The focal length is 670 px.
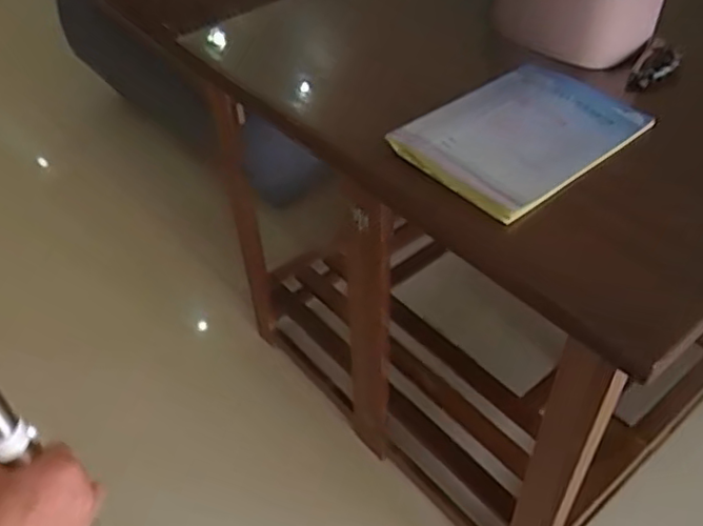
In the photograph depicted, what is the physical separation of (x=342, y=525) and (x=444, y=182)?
2.824ft

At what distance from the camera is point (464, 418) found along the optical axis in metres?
1.129

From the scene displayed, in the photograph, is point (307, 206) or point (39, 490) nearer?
point (39, 490)

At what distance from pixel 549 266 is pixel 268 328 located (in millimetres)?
824

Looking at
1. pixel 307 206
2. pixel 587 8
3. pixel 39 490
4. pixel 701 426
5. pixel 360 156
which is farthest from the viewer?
pixel 307 206

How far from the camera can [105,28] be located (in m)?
1.749

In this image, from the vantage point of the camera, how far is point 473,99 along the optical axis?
843 millimetres

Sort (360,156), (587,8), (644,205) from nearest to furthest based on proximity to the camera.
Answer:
(644,205), (360,156), (587,8)

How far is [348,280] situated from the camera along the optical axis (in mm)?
1408

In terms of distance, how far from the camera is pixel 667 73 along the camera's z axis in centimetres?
86.1

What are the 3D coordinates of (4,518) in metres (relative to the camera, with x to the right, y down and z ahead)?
(-0.200, 0.147, 0.384)

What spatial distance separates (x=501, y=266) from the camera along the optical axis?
0.658 metres

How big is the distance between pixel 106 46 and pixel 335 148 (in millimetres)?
1249

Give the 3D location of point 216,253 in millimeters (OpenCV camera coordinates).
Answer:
(-346, -26, 1703)

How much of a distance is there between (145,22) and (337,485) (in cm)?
120.0

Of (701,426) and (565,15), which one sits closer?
(565,15)

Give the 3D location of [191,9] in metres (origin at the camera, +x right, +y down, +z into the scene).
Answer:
(-0.386, -0.608, 1.601)

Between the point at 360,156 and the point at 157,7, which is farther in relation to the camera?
the point at 157,7

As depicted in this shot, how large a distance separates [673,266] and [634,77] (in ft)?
1.190

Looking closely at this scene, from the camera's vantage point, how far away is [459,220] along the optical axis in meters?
0.696

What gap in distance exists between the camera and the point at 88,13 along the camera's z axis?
5.923ft

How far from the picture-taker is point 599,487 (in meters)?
1.041

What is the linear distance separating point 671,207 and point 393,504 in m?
0.809
